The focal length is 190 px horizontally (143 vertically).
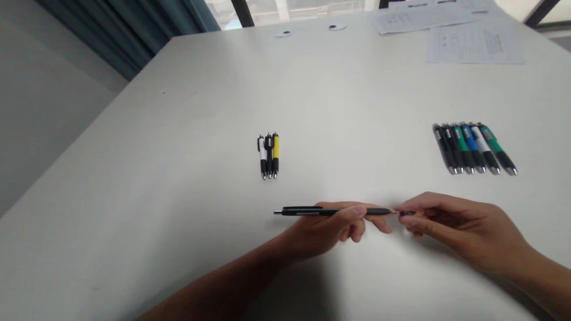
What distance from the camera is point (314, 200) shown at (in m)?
0.29

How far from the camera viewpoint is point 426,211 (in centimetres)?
20.4

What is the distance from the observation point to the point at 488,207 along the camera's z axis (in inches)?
6.11

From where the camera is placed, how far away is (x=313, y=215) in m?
0.20

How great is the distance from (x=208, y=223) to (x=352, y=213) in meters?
0.24

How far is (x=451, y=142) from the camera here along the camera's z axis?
0.991 feet

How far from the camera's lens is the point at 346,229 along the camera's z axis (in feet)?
0.76

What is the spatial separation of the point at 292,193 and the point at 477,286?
28.0 cm

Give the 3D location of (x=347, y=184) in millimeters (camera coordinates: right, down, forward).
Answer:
(113, 57, 320)

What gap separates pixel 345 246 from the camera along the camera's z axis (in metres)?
0.24

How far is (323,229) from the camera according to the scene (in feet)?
0.61

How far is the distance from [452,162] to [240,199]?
36.7 centimetres

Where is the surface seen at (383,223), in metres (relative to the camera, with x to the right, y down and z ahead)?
(0.115, 0.100, 0.198)

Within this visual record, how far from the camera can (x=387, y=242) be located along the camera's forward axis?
0.755 ft

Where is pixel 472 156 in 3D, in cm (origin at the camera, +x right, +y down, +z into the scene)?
(31.4, -1.1, 27.8)
